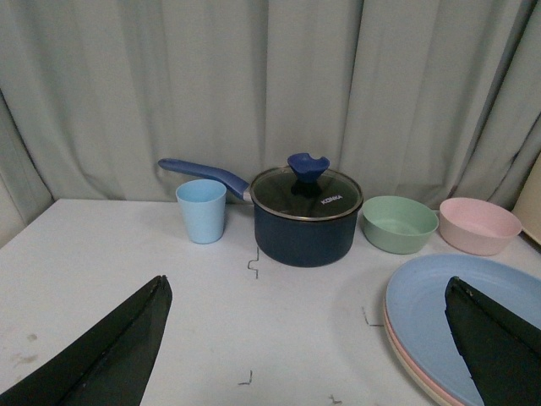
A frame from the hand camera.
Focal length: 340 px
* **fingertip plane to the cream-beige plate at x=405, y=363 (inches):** 5.5
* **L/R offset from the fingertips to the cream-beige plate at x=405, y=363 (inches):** right 5.1
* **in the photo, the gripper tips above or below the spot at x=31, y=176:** below
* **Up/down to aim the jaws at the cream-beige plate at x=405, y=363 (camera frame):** down
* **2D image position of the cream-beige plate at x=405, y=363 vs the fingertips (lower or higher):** lower
